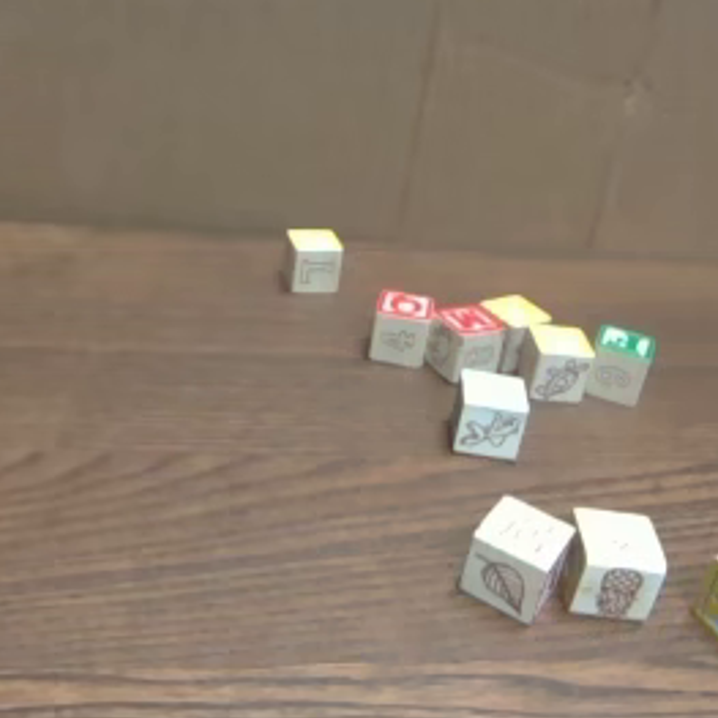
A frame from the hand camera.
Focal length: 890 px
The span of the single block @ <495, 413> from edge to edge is 0.032 meters.
